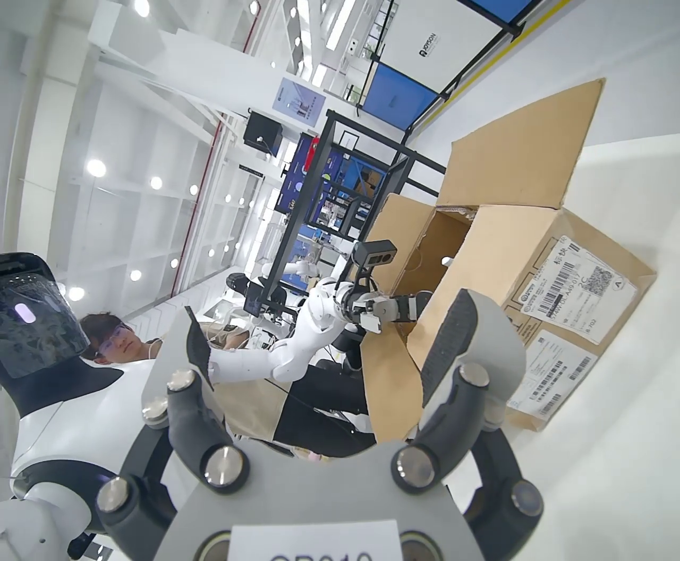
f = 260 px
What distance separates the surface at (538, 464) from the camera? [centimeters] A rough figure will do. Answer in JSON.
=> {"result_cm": 30}
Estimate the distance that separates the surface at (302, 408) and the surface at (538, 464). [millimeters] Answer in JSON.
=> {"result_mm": 862}
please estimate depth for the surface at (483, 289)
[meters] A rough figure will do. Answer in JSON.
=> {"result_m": 0.28}
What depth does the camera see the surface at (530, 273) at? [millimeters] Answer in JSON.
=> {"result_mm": 242}
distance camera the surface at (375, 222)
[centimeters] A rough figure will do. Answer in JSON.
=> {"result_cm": 60}
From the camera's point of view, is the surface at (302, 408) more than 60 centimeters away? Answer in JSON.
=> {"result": true}
